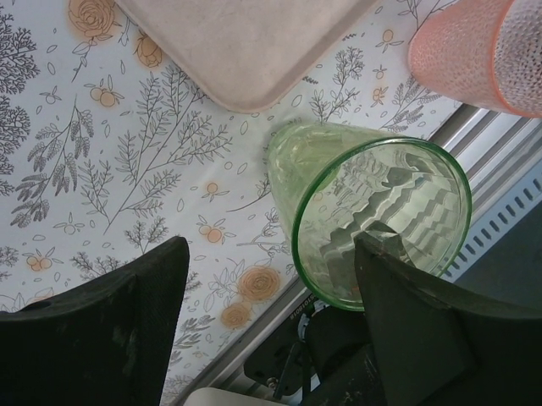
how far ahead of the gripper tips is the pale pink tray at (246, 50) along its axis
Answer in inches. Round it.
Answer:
6 in
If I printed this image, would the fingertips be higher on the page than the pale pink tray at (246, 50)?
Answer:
no
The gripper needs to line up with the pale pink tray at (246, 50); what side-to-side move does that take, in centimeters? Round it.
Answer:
2 cm to the left
